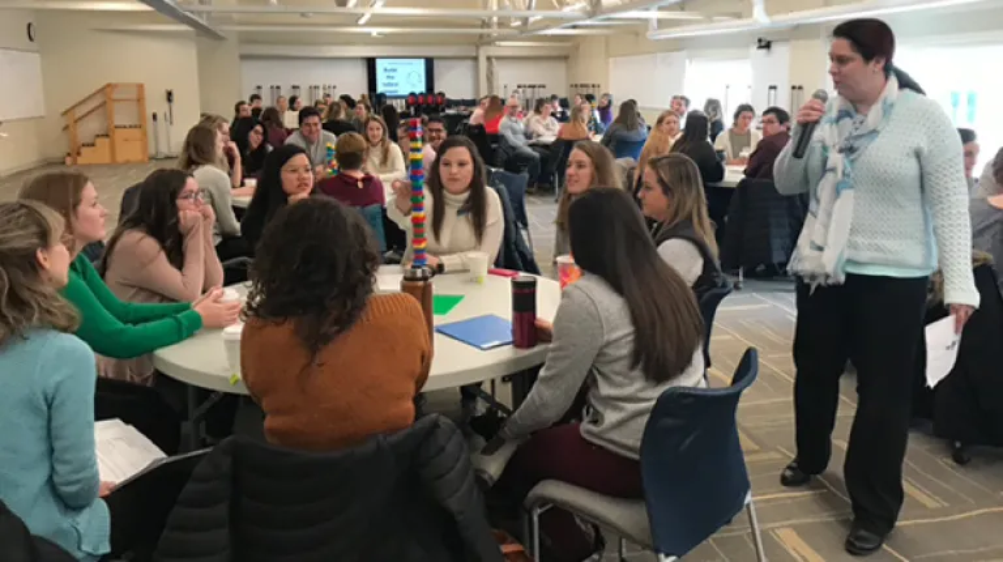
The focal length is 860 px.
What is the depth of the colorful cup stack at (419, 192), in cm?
211.2
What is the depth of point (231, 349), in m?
2.061
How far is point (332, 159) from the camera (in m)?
6.023
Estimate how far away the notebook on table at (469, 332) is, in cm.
241.4
